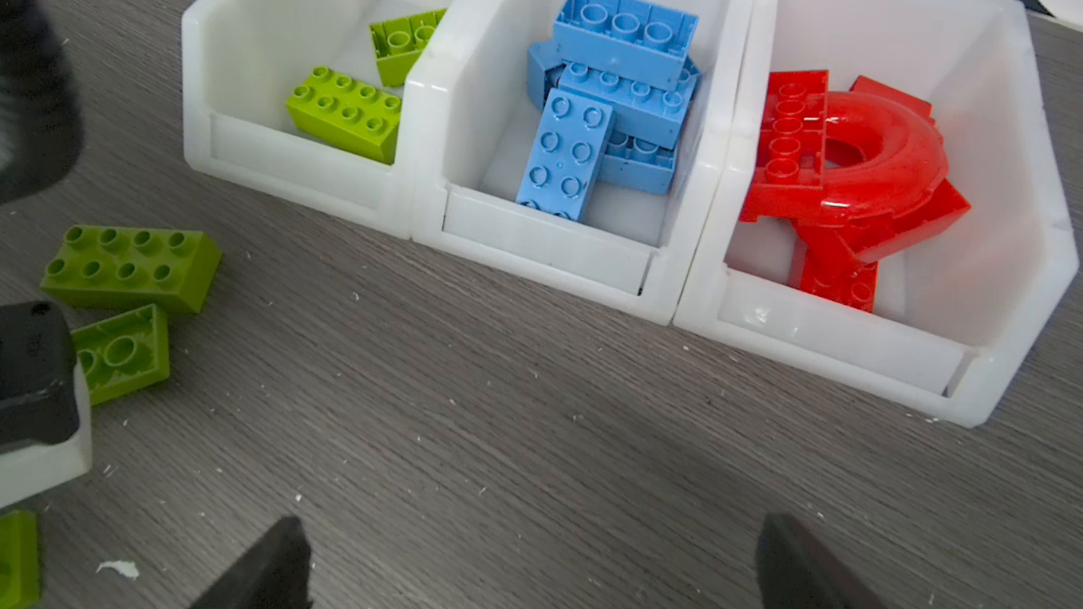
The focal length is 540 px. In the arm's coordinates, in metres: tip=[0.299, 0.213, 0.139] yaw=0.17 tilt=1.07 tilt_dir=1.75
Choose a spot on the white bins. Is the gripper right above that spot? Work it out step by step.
White bins: pixel (875, 366)
Where the gripper would land: (542, 585)
Offset right in the image ≈ 0.129 m
Offset up in the image ≈ 0.064 m
Image right, in the arm's axes = (cos(yaw), sin(yaw)) = (cos(0.17), sin(0.17)) = (0.986, 0.169)
Image up, in the arm's axes = (-sin(yaw), cos(yaw)) = (-0.169, 0.986)
Move = offset right × image right + offset up × image up = 0.129 × (0.986, 0.169) + 0.064 × (-0.169, 0.986) = (0.116, 0.085) m
Goal = tip + move = (0.299, 0.213) + (0.116, 0.085) = (0.415, 0.298) m
Length of the move = √(0.116² + 0.085²) = 0.144 m
Lined up (within 0.02 m)? 0.144 ≥ 0.02, so no
